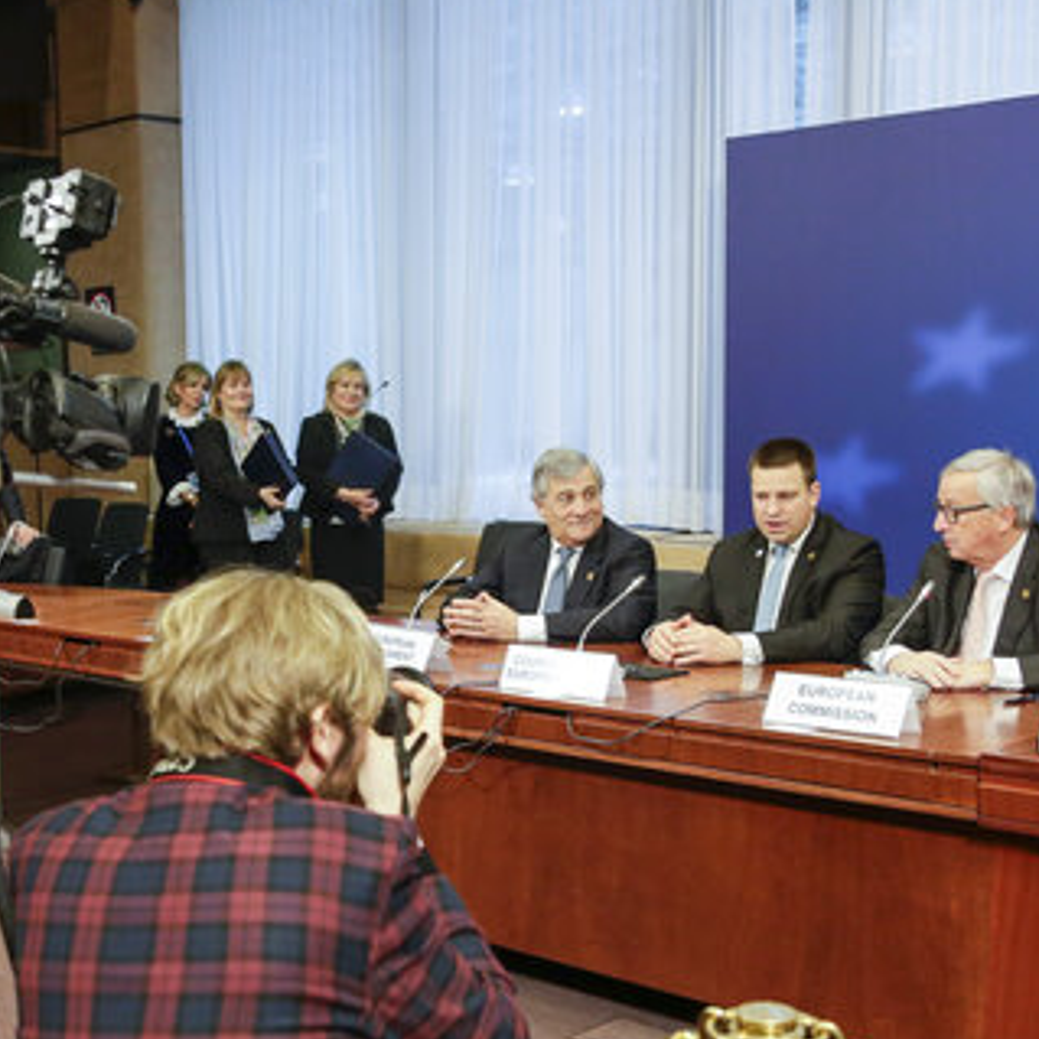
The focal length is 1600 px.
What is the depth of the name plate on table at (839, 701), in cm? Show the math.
Edges: (766, 698), (918, 711)
Actual size ≈ 25.9 cm
Size in the image = √((918 - 766)² + (711 - 698)²) = 153 px
Depth = focal length · actual size / size in the image = 1600 · 25.9 / 153 = 270.8 cm
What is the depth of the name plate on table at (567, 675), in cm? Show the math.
Edges: (500, 669), (623, 682)
Actual size ≈ 24.2 cm
Size in the image = √((623 - 500)² + (682 - 669)²) = 124 px
Depth = focal length · actual size / size in the image = 1600 · 24.2 / 124 = 312.3 cm
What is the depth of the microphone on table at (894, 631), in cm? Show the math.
Edges: (924, 580), (871, 672)
Actual size ≈ 23.3 cm
Size in the image = √((924 - 871)² + (672 - 580)²) = 106 px
Depth = focal length · actual size / size in the image = 1600 · 23.3 / 106 = 351.7 cm
